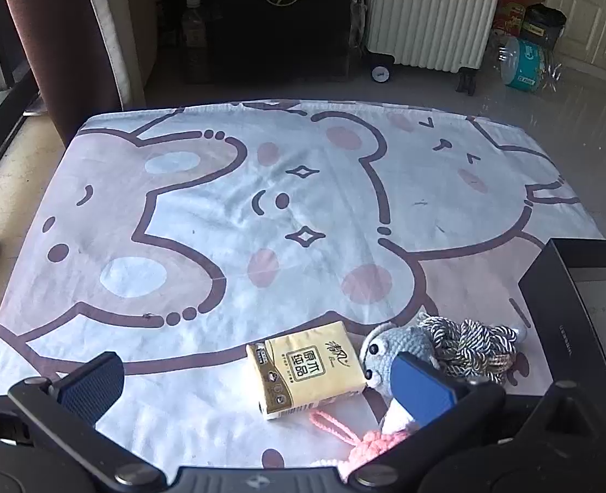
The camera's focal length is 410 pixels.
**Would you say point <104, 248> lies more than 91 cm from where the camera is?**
No

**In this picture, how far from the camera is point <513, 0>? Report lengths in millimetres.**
1104

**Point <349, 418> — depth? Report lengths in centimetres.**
27.8

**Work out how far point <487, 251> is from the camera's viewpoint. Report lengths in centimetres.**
40.5

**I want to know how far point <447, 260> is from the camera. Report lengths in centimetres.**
38.8

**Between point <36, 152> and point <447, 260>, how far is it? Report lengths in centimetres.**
62.6

